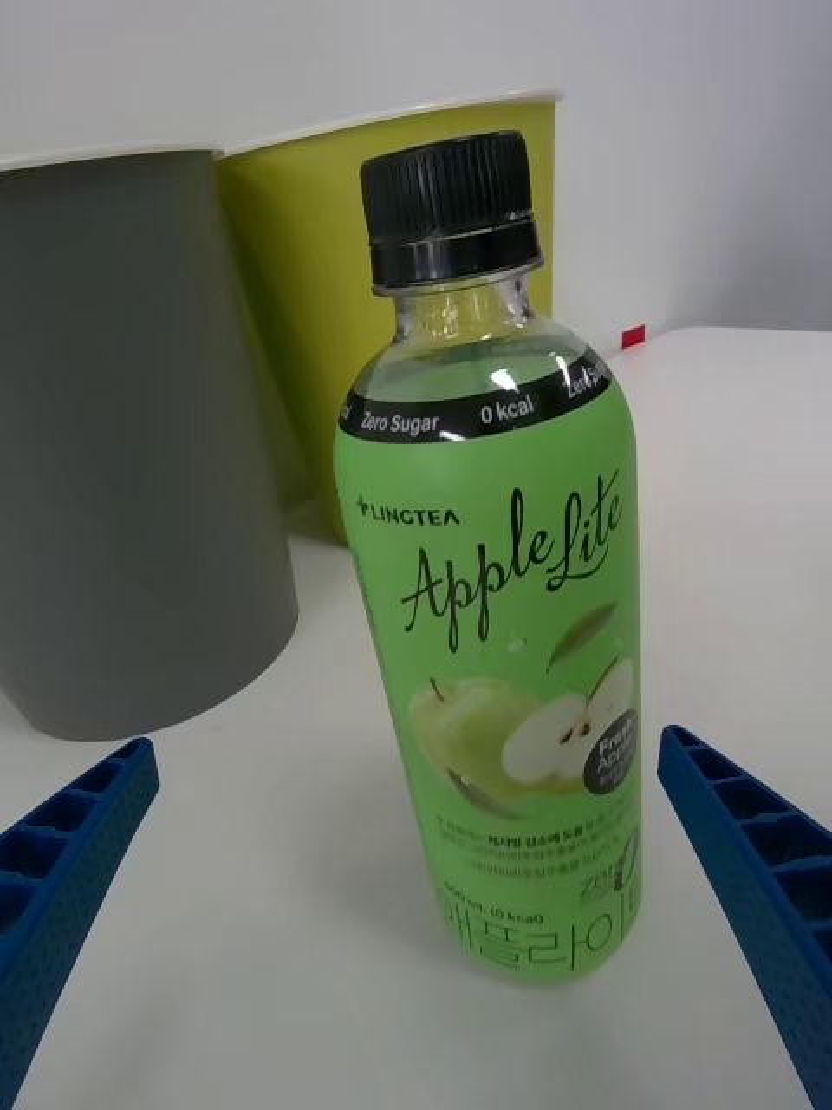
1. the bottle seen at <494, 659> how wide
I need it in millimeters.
59 mm
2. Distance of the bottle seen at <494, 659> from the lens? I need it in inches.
5.3 in
